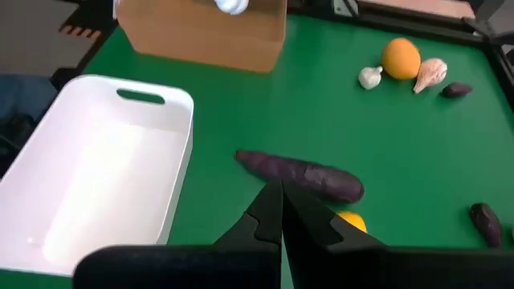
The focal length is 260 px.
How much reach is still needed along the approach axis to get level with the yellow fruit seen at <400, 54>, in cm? 36.4
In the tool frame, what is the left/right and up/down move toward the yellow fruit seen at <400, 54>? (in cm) right: 22.6, up: 4.5
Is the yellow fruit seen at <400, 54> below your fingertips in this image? no
